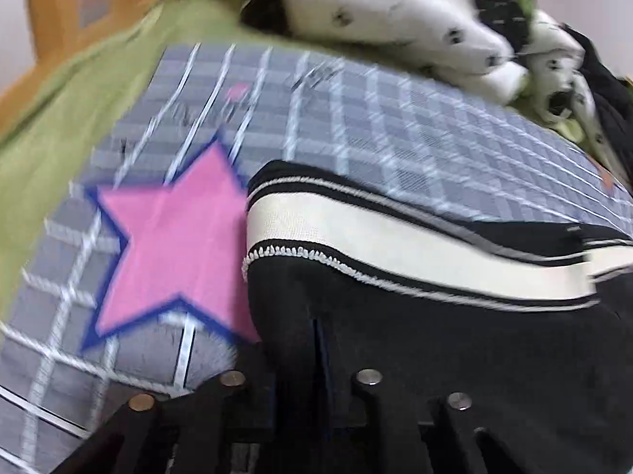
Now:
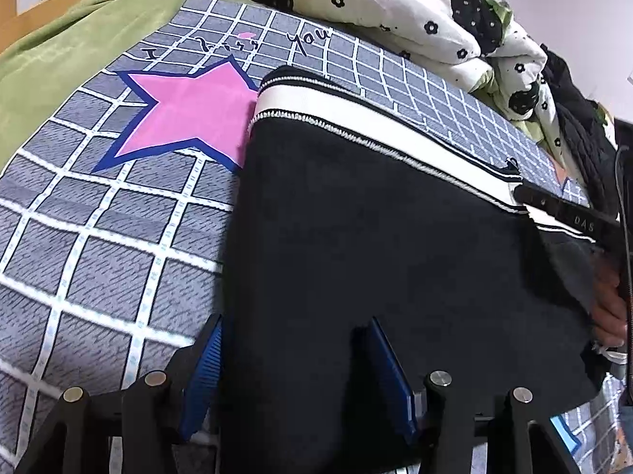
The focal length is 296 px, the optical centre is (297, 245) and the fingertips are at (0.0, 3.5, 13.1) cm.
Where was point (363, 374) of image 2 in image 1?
out of view
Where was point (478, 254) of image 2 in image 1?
[532, 391]
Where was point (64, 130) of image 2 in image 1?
[40, 293]
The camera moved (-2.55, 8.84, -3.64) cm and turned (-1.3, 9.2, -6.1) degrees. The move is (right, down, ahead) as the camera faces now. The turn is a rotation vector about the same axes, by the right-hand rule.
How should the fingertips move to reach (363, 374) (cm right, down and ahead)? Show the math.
Same point in image 1: out of view, so can't triangulate
Estimated depth: about 11.2 cm
Right of the camera: about 2.7 cm
Down from the camera: about 5.4 cm
From the fingertips = (right, down, depth) - fingertips = (2.7, 5.4, 11.2) - (0.0, 3.5, 13.1) = (2.7, 1.9, -1.9) cm
Is that point where the fingertips would close? maybe
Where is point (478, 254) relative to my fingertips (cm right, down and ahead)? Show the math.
Same point in image 1: (532, 391)
Lens distortion: too large to triangulate
Estimated depth: about 17.9 cm
Right of the camera: about 12.6 cm
Down from the camera: about 0.6 cm
From the fingertips = (right, down, depth) - fingertips = (12.6, 0.6, 17.9) - (0.0, 3.5, 13.1) = (12.6, -2.9, 4.8) cm
Is that point where the fingertips would close? no
